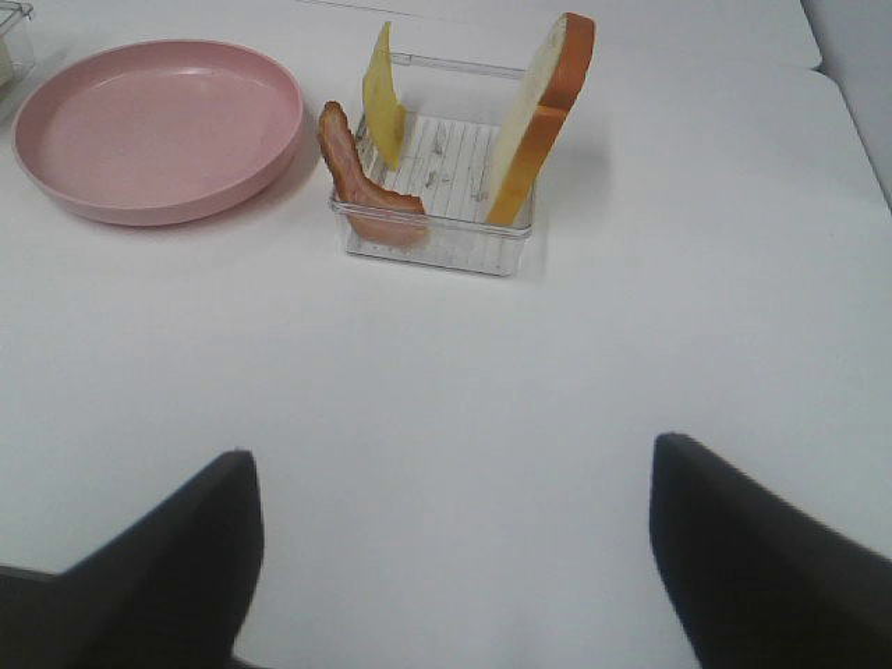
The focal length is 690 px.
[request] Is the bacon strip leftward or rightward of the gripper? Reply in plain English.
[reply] In the photo, the bacon strip is found to the left of the gripper.
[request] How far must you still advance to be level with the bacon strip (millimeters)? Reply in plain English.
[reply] Along where the gripper points, the separation between its tips and the bacon strip is 351 millimeters.
